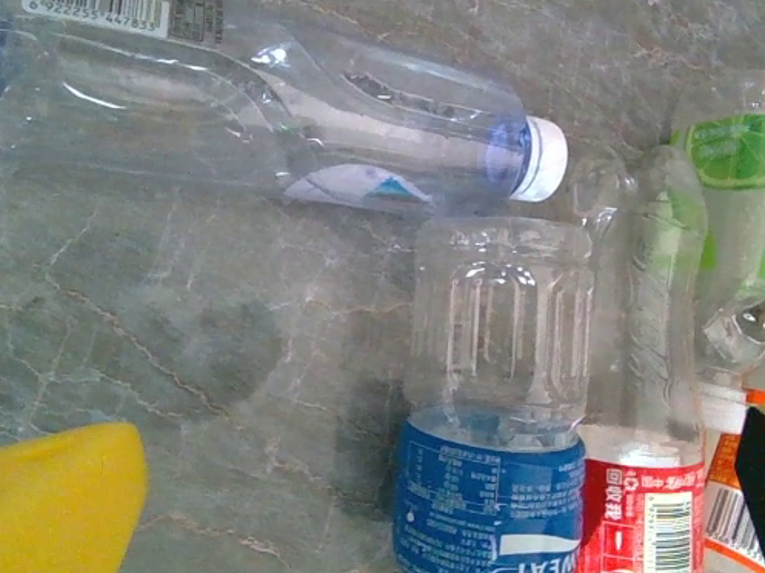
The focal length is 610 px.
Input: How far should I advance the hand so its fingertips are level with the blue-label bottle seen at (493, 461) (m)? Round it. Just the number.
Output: 0.06
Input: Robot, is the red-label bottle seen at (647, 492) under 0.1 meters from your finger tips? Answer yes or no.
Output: no
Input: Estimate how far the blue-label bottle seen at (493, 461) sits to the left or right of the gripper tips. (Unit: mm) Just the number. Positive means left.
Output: -17
